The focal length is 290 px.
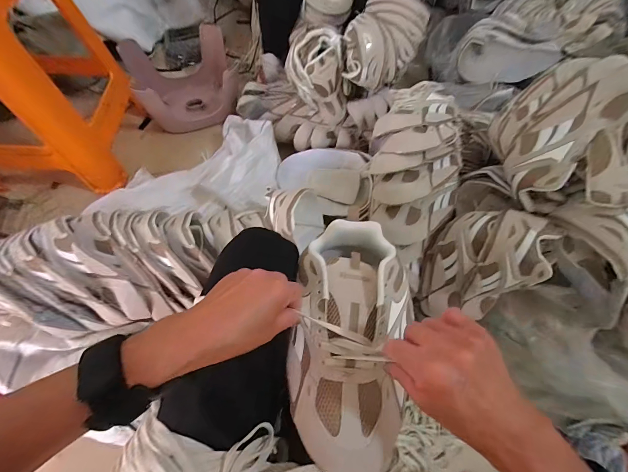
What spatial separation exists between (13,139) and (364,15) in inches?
40.44

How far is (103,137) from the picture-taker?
791 mm

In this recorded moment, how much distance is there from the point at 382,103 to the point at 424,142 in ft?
0.956

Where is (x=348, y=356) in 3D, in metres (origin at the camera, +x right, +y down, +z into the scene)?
(0.035, 0.126, 0.306)

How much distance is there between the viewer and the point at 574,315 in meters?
0.598

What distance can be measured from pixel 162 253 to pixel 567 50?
1.171m

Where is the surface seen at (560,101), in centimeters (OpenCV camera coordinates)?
(42.6, -23.3, 50.8)

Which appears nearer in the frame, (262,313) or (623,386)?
(262,313)

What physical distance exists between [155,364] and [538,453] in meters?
0.259

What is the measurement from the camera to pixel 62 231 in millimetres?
491

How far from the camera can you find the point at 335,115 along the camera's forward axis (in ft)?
2.653

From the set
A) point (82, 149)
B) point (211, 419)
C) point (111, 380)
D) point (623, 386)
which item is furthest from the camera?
point (82, 149)

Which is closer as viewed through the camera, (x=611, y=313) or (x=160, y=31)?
(x=611, y=313)

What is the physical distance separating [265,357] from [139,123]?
2.906ft

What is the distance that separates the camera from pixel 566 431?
56.6 cm

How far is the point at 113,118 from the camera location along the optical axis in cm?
81.3

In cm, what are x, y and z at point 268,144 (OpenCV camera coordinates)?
(-11.9, -24.0, 77.6)

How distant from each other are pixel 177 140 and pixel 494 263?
971 millimetres

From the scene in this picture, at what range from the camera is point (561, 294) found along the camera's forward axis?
58.6 cm

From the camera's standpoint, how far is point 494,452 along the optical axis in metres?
0.201

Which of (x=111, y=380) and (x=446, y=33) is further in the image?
(x=446, y=33)

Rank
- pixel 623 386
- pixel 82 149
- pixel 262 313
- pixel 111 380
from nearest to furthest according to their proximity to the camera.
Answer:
1. pixel 111 380
2. pixel 262 313
3. pixel 623 386
4. pixel 82 149

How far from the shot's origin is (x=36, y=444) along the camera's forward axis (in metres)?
0.159
